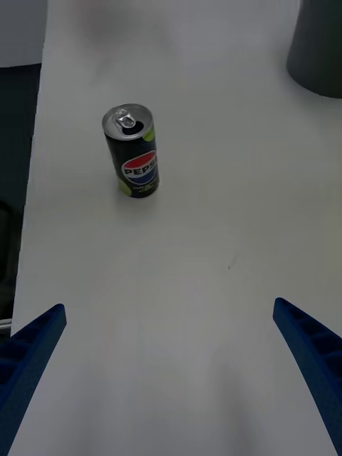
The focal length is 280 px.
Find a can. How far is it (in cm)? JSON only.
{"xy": [134, 152], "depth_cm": 28.2}
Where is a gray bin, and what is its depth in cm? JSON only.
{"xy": [317, 50], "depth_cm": 40.7}
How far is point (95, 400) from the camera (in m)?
0.25
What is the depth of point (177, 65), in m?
0.49
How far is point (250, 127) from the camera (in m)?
0.41
